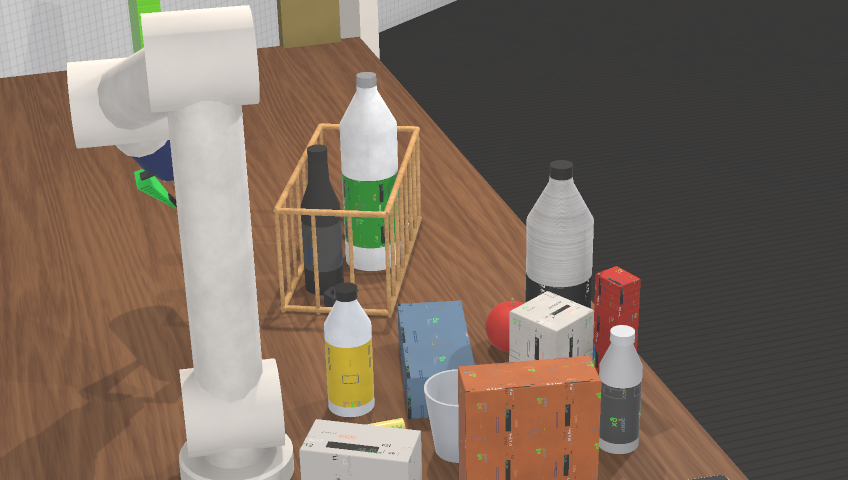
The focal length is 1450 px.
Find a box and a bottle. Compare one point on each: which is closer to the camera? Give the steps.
Box: at (430, 347), depth ≈ 195.4 cm
Bottle: at (368, 171), depth ≈ 222.1 cm
Depths: 195.4 < 222.1
Closer to the camera: box
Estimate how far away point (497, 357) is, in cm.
205.0
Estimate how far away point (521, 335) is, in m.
1.80
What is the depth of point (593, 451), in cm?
161.2
